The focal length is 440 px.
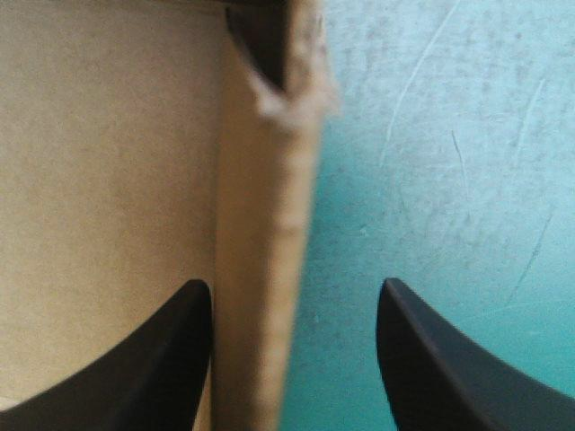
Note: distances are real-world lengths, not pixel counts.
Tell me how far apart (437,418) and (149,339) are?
55mm

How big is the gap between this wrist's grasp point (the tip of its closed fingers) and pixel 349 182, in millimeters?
68

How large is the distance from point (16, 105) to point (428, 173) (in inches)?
6.17

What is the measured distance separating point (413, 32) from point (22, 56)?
5.54 inches

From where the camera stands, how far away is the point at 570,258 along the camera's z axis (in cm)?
17.9

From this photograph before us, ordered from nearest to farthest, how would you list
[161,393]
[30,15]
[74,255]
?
[161,393], [30,15], [74,255]

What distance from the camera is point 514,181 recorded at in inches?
6.77

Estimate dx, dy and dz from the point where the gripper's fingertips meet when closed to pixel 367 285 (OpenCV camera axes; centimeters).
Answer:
(3.2, 0.6, 6.2)

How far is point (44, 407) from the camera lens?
0.213 feet

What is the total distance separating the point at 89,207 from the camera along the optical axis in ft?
0.574

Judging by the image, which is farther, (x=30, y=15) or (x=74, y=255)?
(x=74, y=255)

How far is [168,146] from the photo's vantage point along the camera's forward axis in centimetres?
17.0

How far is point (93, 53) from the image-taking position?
0.162 meters

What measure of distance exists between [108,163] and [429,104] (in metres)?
0.123

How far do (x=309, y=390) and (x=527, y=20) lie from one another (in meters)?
0.170

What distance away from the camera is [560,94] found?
0.164 metres

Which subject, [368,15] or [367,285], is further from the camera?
[367,285]

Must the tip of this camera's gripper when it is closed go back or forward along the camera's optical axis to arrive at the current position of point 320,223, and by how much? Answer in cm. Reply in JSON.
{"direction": "forward", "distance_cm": 5.6}

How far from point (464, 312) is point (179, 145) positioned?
0.135 metres

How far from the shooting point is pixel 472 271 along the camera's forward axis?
18.1 centimetres

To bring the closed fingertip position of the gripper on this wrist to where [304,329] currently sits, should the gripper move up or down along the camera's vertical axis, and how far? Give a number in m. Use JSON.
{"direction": "down", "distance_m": 0.025}

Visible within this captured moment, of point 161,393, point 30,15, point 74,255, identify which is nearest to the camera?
point 161,393

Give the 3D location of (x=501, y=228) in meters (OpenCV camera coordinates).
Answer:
(0.085, 0.013, 0.177)

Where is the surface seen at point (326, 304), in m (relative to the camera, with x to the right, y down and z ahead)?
(0.017, 0.046, 0.186)

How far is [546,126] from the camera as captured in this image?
16.7 cm

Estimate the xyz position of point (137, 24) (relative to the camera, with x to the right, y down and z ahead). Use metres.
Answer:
(-0.053, -0.061, 0.159)
